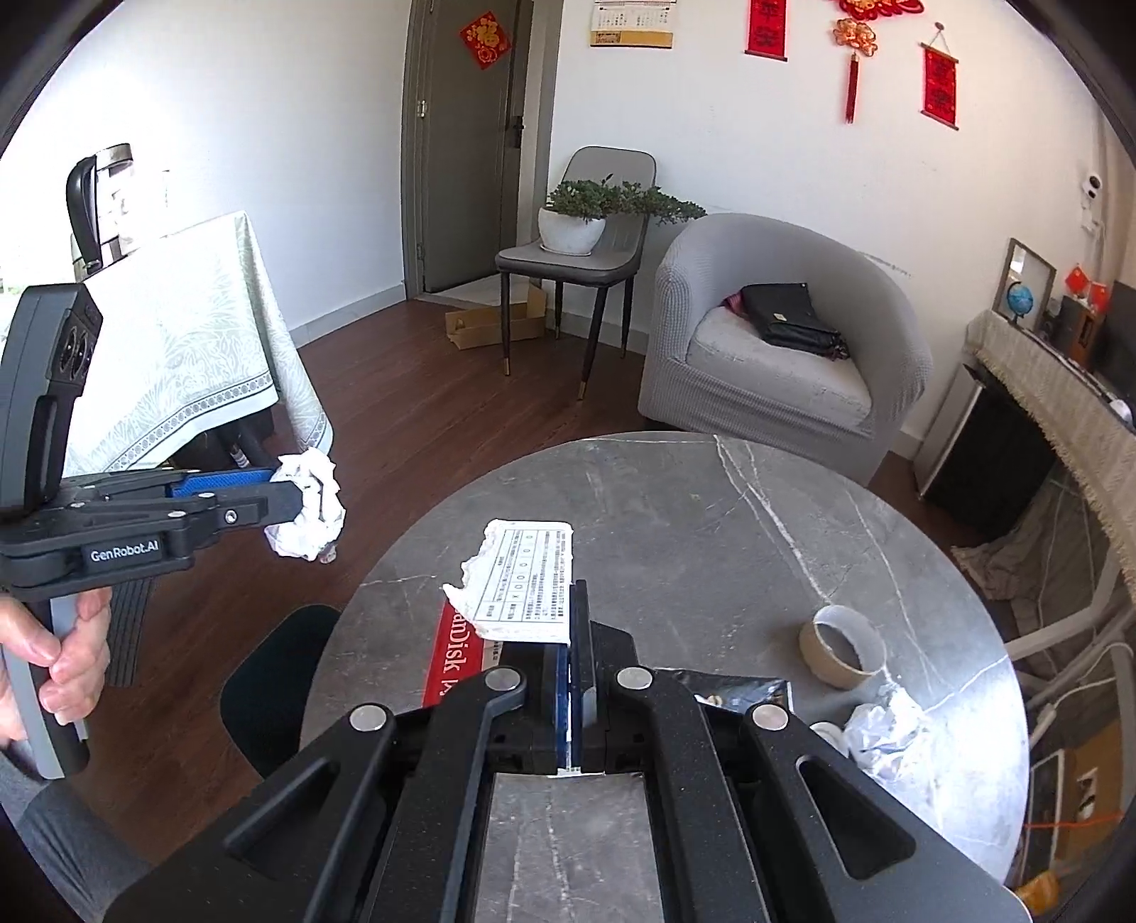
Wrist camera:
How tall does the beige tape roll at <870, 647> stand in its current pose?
0.022 meters
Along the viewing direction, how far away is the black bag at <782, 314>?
1.050 meters
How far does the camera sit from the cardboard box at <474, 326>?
1.660 meters
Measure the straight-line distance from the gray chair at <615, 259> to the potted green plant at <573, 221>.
0.189 meters
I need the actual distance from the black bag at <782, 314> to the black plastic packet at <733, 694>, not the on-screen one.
1.163 meters
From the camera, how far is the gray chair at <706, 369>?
0.979 meters
